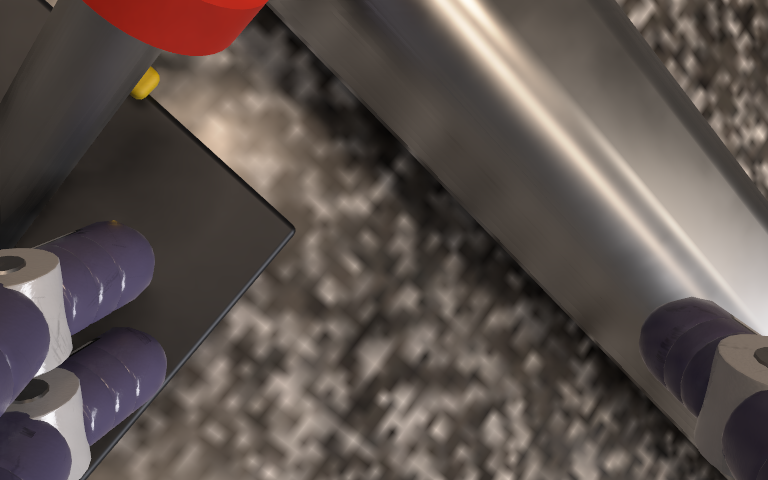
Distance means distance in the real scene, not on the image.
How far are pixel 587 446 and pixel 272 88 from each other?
162 millimetres

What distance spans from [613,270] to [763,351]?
0.063 meters

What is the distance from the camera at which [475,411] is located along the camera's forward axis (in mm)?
207

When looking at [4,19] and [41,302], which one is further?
[4,19]

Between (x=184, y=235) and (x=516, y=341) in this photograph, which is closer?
(x=184, y=235)

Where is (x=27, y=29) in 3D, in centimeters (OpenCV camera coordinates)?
(-8.1, -4.8, 14.4)

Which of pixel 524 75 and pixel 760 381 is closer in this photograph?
pixel 760 381

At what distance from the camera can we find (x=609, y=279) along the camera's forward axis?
0.169 metres

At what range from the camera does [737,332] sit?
0.367 feet

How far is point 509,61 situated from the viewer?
14.4 centimetres

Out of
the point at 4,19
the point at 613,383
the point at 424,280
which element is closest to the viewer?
the point at 4,19

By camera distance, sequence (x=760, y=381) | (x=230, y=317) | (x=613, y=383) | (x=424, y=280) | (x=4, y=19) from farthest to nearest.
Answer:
(x=613, y=383) > (x=424, y=280) > (x=230, y=317) > (x=4, y=19) > (x=760, y=381)

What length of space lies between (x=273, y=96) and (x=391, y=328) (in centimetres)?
7.7

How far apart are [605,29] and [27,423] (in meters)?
0.145

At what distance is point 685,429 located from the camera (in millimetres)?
218

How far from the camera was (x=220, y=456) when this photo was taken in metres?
0.174

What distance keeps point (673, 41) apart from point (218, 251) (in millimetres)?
192

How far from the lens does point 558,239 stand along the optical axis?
16.7 centimetres

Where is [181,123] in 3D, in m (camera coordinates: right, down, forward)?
(-0.054, -0.031, 0.171)

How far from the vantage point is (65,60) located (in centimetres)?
9.5

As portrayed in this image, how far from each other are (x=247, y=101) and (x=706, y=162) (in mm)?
125

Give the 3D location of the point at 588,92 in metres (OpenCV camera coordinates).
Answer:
(0.049, -0.035, 0.151)

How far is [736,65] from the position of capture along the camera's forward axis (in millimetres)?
259
